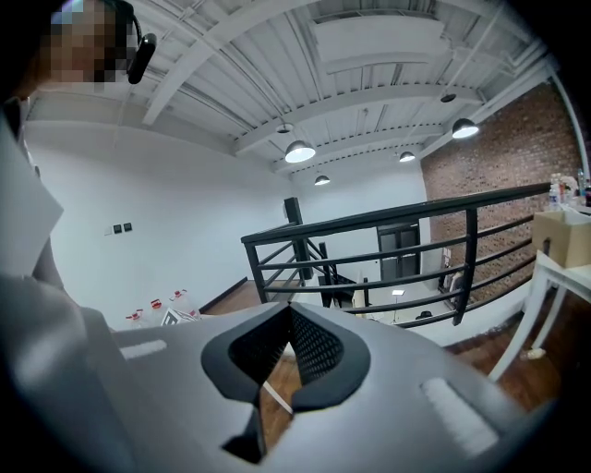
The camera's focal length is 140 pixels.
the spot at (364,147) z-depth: 434 cm
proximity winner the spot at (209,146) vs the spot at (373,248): the spot at (209,146)
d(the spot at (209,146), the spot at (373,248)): 641 cm
